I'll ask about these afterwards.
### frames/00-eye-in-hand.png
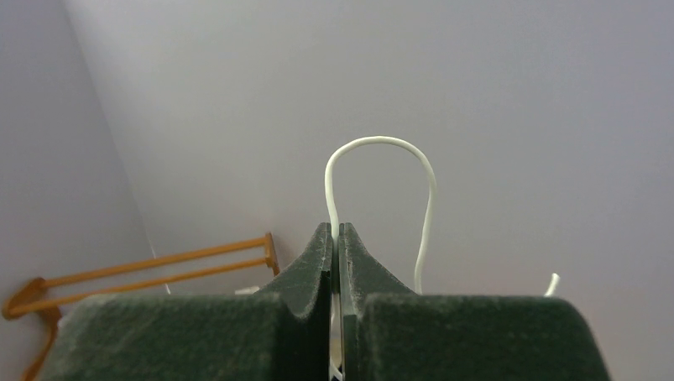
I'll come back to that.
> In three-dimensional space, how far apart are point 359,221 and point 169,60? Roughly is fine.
50 cm
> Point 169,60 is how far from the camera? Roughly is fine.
73 cm
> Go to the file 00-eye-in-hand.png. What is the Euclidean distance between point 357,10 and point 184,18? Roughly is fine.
34 cm
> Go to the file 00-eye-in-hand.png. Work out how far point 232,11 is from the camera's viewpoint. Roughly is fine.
64 cm
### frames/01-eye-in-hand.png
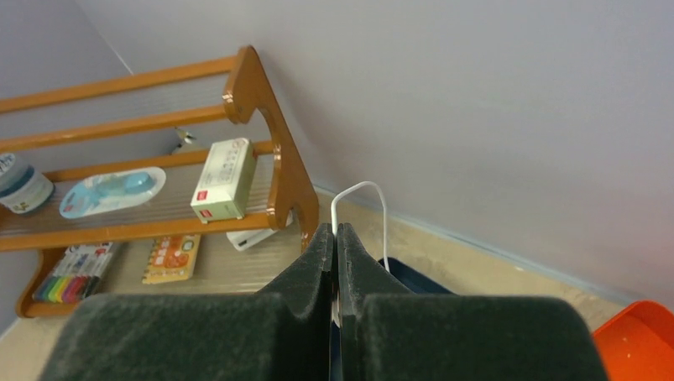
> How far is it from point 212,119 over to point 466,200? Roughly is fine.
32 cm
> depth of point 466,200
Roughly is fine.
46 cm
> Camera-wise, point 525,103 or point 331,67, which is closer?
point 525,103
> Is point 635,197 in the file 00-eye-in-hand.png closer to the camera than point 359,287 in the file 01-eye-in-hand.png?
no
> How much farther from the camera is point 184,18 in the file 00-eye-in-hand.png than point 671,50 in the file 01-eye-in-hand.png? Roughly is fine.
46 cm
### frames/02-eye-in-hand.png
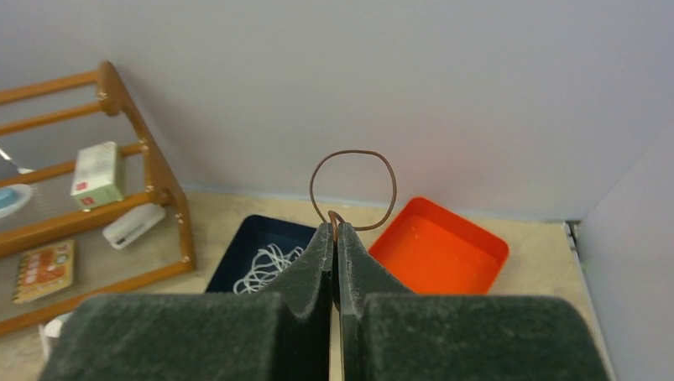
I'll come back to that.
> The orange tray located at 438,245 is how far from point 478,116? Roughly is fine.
24 cm
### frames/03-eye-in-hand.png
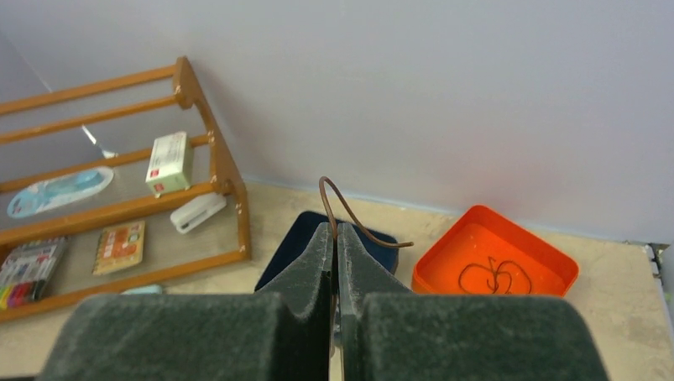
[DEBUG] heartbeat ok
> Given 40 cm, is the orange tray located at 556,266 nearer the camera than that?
no
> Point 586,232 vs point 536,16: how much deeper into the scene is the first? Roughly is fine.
25 cm
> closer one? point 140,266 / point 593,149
point 593,149
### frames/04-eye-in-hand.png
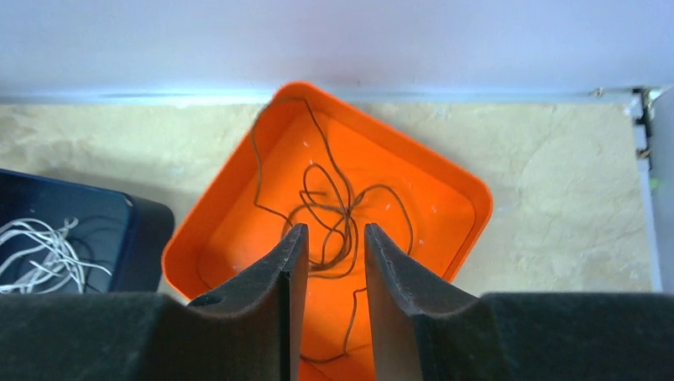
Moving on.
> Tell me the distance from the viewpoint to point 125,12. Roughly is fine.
24 cm
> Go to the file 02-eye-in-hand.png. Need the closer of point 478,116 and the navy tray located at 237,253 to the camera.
point 478,116
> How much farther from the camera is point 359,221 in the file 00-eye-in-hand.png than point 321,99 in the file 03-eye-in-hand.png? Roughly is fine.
17 cm
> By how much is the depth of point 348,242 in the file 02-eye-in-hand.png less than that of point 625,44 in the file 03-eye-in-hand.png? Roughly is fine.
27 cm
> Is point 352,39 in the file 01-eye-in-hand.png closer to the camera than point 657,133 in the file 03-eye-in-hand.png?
yes
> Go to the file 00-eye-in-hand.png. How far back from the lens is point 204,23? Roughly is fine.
67 cm
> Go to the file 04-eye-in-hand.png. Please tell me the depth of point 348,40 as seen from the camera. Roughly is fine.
27 cm
